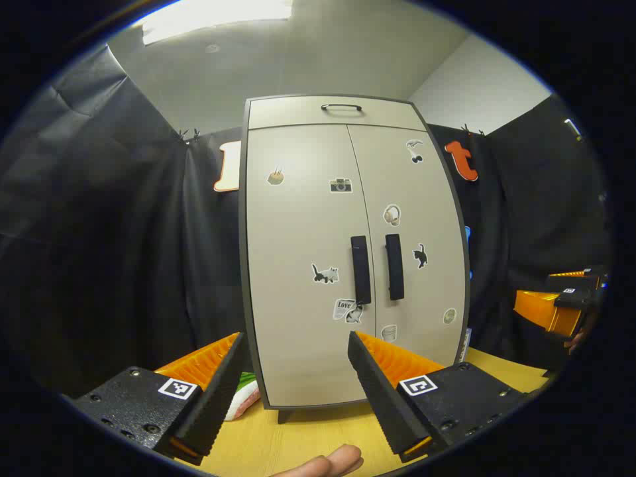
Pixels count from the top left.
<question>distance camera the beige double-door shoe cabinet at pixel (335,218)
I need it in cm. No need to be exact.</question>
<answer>40 cm</answer>
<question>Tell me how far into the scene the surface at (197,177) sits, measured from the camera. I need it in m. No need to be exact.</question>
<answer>0.78 m</answer>
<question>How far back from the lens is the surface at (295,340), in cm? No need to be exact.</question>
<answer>36 cm</answer>
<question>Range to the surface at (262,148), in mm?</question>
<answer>416 mm</answer>
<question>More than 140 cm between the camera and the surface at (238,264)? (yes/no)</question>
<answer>no</answer>
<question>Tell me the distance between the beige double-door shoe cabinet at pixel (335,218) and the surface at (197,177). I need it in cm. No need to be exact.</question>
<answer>73 cm</answer>
